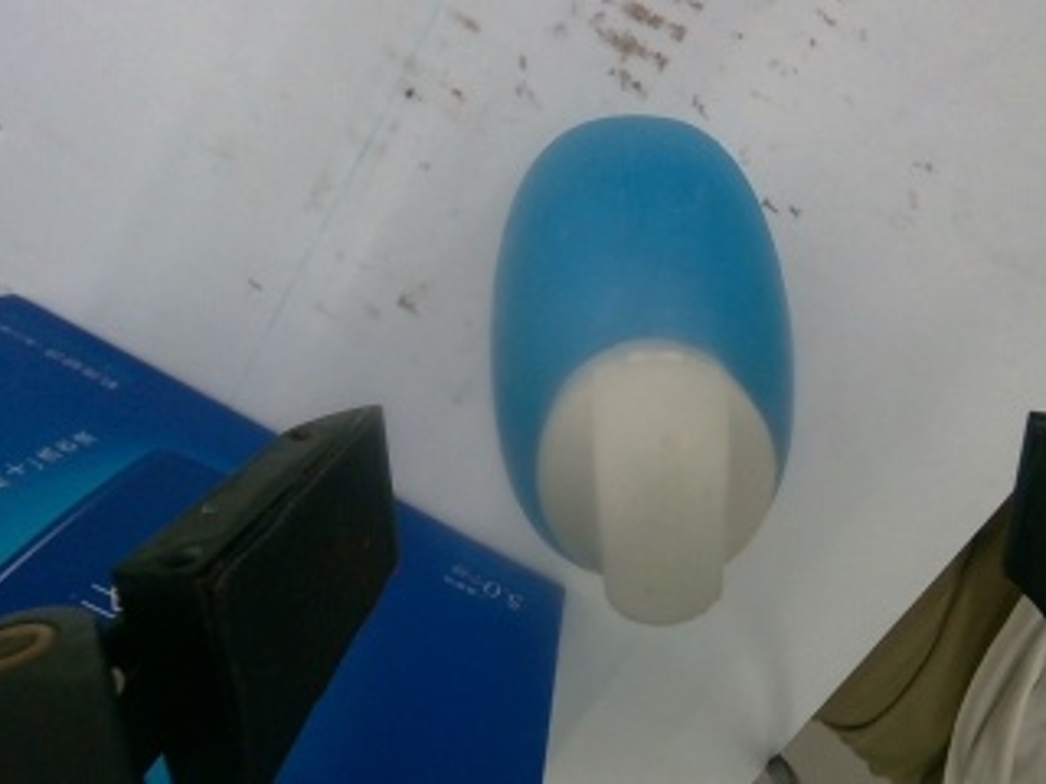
[INFO] required jaw opening for the white cap: 3.1 cm
